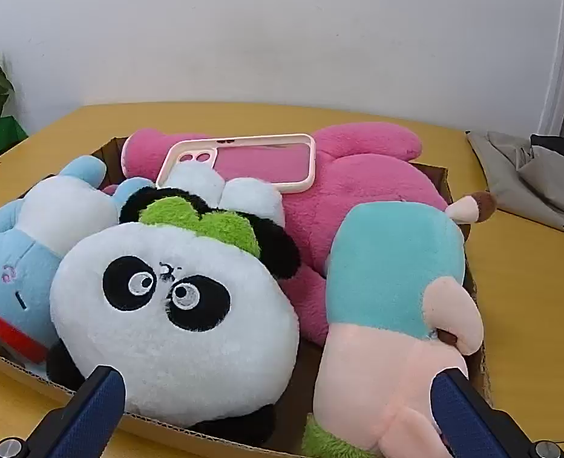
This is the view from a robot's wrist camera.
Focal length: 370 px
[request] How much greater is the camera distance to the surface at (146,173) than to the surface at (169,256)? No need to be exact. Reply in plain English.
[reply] by 19 cm
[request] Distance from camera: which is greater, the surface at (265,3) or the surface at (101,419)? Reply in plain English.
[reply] The surface at (265,3) is more distant.
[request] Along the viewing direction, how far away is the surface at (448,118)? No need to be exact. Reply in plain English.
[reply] About 84 cm.
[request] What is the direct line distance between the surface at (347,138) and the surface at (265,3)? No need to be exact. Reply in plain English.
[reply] Just about 60 cm.
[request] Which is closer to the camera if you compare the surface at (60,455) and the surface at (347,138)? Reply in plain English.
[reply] The surface at (60,455) is closer to the camera.
